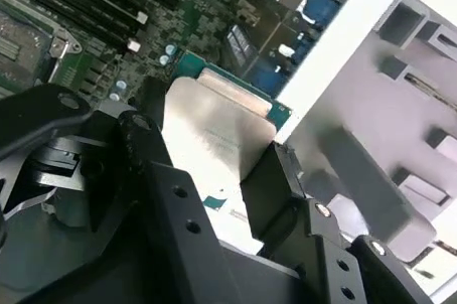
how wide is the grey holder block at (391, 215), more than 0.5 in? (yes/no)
Yes

